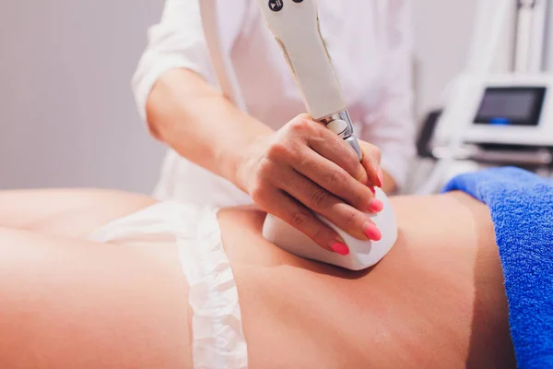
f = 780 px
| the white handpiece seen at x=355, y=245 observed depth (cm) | 81.6 |
